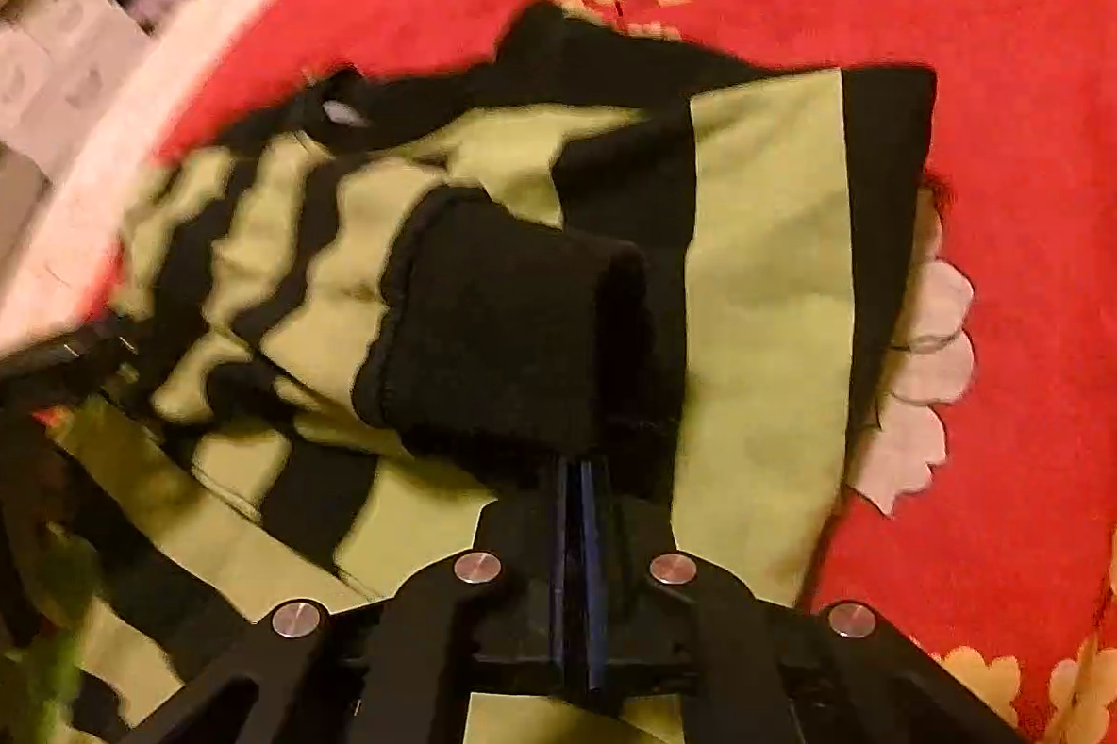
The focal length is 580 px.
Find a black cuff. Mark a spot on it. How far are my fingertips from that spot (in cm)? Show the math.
Where the fingertips would meet: pixel (577, 470), depth ≈ 12.9 cm
Black cuff: pixel (517, 330), depth ≈ 12.2 cm
Forward = object depth - fingertip depth = 12.2 - 12.9 = -0.7 cm
Right of the fingertips ≈ -1.3 cm
Down from the fingertips ≈ -3.2 cm
Total distance = √(forward² + right² + down²) = √((-0.7)² + (-1.3)² + (-3.2)²) = 3.5 cm
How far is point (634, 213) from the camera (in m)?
0.157
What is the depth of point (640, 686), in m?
0.063
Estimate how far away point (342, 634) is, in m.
0.066
